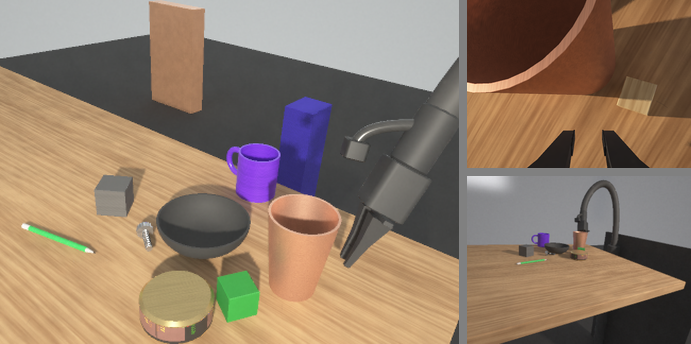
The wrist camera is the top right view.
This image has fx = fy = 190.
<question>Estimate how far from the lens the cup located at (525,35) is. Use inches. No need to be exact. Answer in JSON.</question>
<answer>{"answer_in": 6}</answer>
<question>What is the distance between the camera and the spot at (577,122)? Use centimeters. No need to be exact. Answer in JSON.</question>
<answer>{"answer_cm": 17}</answer>
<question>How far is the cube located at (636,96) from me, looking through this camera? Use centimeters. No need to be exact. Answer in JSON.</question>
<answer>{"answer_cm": 13}</answer>
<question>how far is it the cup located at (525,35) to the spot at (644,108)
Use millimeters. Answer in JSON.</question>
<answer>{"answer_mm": 103}</answer>
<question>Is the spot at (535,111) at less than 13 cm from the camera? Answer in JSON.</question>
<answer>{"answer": false}</answer>
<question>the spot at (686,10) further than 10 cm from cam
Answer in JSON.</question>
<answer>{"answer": true}</answer>
